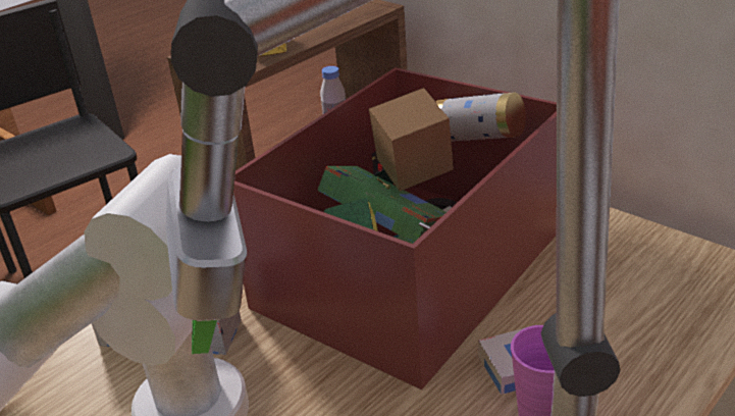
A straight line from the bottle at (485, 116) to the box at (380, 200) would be 19.4 centimetres long.
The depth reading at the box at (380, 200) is 109.5 centimetres.
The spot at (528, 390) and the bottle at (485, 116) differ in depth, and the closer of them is the spot at (528, 390).
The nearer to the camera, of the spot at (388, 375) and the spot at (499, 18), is the spot at (388, 375).
